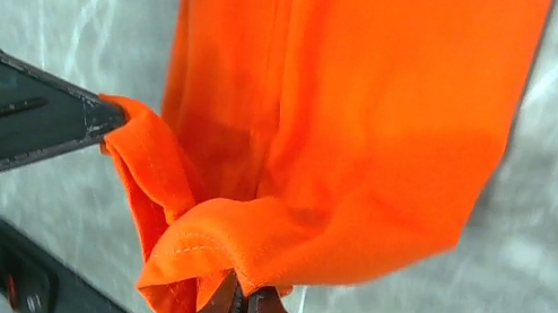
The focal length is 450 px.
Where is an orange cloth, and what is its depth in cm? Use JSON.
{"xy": [325, 147], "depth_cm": 24.1}
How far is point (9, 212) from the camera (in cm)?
46.1
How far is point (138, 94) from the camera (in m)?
0.322
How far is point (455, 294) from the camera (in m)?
0.222
